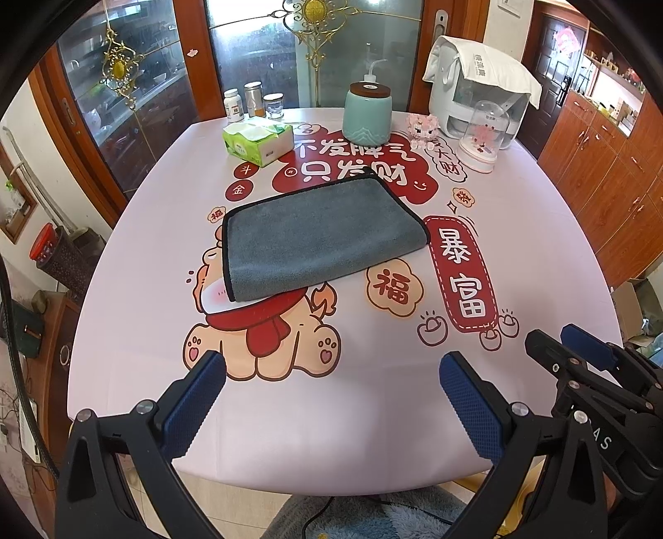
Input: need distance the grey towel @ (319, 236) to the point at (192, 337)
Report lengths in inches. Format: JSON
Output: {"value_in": 9}
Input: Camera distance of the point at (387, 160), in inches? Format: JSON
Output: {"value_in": 20}
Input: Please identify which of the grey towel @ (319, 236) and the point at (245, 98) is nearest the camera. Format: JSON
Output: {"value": "grey towel @ (319, 236)"}
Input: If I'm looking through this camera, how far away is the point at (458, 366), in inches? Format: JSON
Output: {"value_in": 4}
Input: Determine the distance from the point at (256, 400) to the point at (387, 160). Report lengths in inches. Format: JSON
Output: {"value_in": 20}
